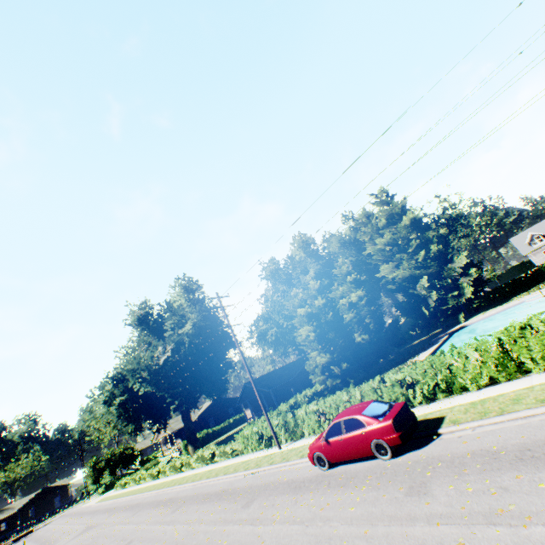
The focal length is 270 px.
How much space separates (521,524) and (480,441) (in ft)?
11.5

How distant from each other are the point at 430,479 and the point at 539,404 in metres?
3.96

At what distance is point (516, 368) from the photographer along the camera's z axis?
34.5 ft

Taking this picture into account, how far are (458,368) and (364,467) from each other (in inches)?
225

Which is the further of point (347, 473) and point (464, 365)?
point (464, 365)

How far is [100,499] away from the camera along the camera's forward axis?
45531 mm

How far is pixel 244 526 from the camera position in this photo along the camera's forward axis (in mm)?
9773

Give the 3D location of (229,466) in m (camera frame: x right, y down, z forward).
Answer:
(-3.24, 14.60, 20.53)

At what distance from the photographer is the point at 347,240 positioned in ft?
228

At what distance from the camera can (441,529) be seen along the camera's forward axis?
543cm

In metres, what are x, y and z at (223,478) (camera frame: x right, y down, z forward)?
(-3.29, 13.83, 18.33)

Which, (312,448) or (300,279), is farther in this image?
(300,279)

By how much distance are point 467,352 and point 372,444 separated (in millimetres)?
5649

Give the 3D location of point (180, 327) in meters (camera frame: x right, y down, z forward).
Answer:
(-12.51, 7.44, 36.91)

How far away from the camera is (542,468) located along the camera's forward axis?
18.6ft

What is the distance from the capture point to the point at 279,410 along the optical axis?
25125mm

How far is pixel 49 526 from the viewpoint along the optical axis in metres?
43.0

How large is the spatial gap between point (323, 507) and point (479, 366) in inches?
323

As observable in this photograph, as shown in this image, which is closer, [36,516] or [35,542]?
[35,542]

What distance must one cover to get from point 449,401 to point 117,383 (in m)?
38.5

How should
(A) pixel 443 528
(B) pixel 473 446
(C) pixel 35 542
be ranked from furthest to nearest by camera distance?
(C) pixel 35 542 > (B) pixel 473 446 > (A) pixel 443 528

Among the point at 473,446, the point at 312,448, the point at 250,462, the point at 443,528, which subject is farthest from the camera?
the point at 250,462

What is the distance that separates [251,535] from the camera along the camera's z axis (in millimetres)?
8930
